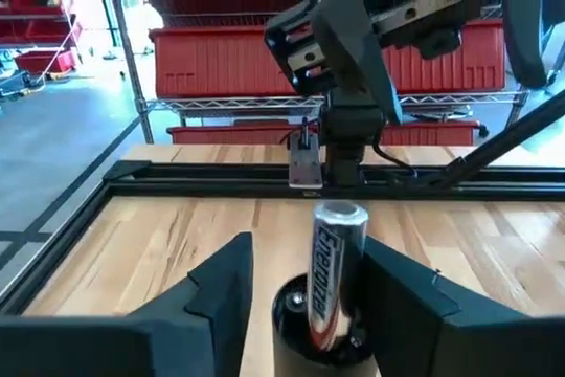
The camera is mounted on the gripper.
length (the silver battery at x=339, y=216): 4 cm
